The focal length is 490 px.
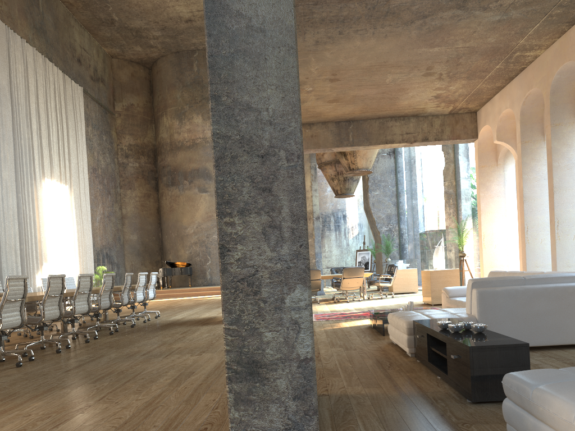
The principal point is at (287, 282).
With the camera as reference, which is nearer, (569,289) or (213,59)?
(213,59)

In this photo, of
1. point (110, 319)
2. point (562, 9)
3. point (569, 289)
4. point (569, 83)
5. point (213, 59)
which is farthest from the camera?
point (110, 319)

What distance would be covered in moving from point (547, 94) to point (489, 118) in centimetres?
219

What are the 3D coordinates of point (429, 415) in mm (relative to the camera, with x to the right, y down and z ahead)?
(840, 791, 2924)

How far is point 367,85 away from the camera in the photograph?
8.07m

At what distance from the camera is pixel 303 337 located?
7.96ft

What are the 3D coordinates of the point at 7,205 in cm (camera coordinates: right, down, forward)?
(-810, -221, 1424)

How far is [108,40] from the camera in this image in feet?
72.0

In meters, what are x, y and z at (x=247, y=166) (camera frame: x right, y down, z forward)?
(-0.19, -0.56, 2.41)

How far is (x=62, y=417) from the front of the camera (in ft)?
11.0

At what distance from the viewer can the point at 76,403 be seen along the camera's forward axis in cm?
371

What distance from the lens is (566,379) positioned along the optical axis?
214 cm

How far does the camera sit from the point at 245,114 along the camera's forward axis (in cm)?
241

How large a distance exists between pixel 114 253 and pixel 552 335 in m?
20.9

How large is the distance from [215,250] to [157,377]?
19.5m

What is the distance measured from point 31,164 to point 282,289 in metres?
15.9

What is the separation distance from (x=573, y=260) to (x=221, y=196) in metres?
6.49

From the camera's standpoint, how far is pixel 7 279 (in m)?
5.42

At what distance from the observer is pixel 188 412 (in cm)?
328

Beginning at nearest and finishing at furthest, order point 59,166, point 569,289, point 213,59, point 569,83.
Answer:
point 213,59, point 569,289, point 569,83, point 59,166

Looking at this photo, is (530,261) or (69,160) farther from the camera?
(69,160)

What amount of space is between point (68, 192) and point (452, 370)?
695 inches

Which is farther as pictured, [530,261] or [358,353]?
[530,261]
